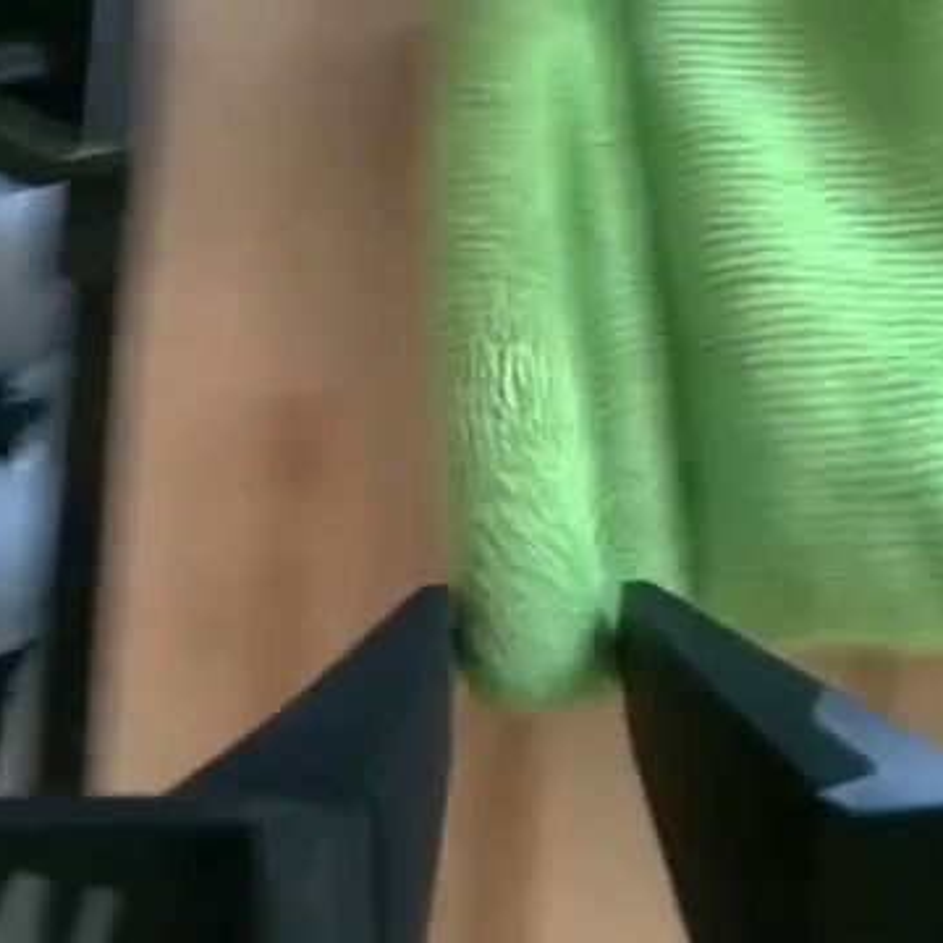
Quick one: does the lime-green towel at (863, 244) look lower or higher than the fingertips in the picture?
higher
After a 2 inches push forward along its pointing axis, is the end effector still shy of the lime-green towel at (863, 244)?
nope
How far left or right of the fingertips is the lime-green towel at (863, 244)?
right 1.8 inches
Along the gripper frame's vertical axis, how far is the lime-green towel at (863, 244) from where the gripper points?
up 1.7 inches
